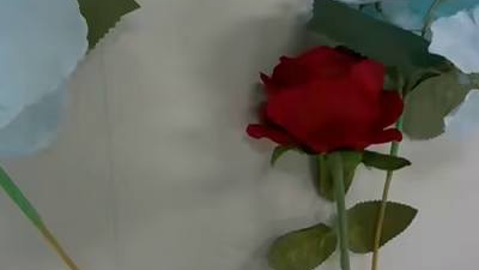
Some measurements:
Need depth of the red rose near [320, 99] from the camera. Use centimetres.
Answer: 26.0 cm
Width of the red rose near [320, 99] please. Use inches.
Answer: 3.1 in
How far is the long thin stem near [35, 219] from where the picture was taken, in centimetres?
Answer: 24.0 cm
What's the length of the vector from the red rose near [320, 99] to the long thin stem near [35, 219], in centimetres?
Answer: 16.4 cm
